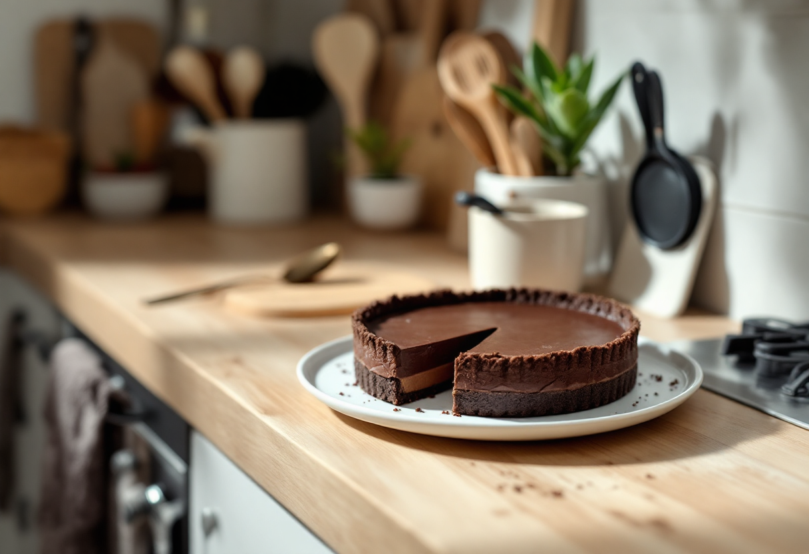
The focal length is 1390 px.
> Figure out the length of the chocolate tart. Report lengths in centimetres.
20 cm
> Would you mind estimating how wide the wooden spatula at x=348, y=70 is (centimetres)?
7 cm
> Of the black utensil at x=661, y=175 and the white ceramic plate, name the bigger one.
The white ceramic plate
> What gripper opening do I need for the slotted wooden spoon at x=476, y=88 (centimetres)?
6 cm
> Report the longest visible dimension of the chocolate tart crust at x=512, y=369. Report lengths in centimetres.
19 cm
